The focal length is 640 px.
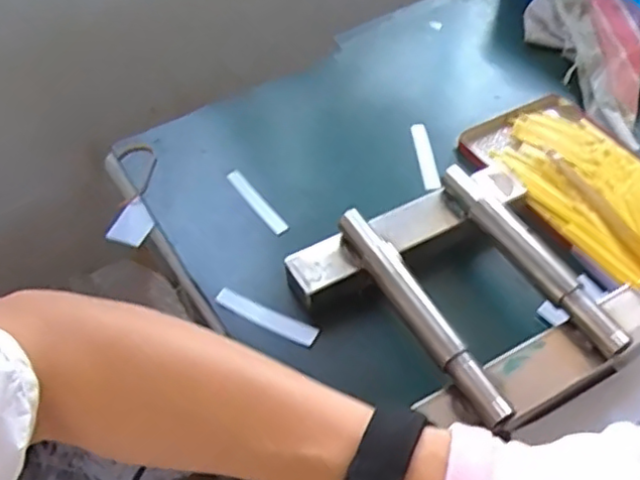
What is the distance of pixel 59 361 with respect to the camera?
28.3 centimetres

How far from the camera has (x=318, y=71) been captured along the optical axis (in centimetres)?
66.1

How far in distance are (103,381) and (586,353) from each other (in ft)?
0.966

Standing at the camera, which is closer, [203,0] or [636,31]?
[636,31]

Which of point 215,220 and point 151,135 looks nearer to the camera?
point 215,220

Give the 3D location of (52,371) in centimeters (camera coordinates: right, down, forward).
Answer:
(-11.7, 5.8, 28.2)

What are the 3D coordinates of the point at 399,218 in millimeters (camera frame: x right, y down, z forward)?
(60, -16, 483)

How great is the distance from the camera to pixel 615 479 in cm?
24.7

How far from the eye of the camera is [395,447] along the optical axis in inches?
10.78

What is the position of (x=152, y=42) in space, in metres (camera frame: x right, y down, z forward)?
(-0.280, -0.330, 1.078)

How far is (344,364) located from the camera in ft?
1.422

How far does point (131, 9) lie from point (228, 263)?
0.677m

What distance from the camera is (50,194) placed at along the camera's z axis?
100.2 centimetres

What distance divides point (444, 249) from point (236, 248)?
0.522ft

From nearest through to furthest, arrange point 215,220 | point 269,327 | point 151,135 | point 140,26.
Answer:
point 269,327 < point 215,220 < point 151,135 < point 140,26

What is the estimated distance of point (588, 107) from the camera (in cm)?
59.9

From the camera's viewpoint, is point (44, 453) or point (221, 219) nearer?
point (221, 219)

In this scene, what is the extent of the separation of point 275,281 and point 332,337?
0.066m

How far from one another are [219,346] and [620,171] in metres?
0.382

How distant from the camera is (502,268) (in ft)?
1.679

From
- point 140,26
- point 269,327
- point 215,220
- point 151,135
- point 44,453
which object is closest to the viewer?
point 269,327

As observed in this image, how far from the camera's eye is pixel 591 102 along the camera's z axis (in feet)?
1.956

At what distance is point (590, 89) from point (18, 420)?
1.794 ft
